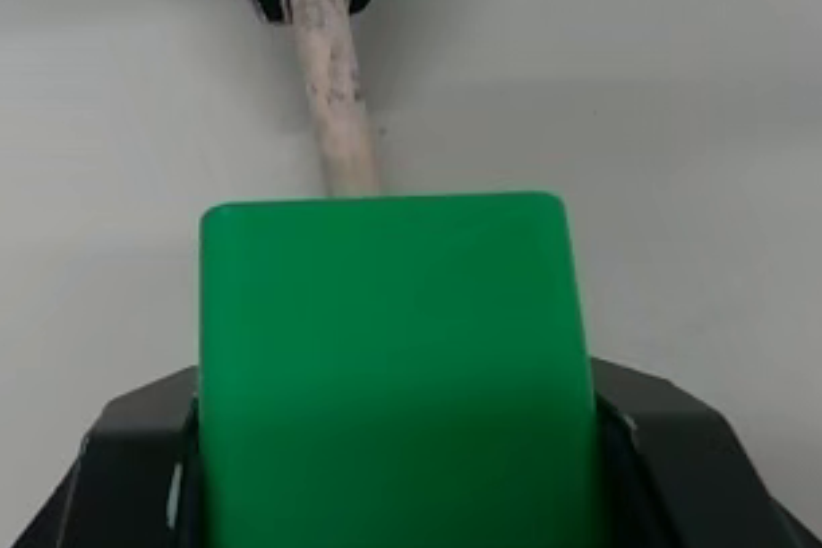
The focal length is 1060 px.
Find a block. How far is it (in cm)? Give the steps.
Position in the image: (396, 412)
Edge pixels: (201, 398), (590, 384)
Apparent size = √((590 - 201)² + (398 - 384)²) = 389 px
Actual size ≈ 2.7 cm
Depth = focal length · actual size / apparent size = 1060 · 2.7 / 389 = 7.4 cm
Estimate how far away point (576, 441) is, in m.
0.07
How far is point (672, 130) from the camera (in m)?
0.11
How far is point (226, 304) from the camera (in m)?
0.08
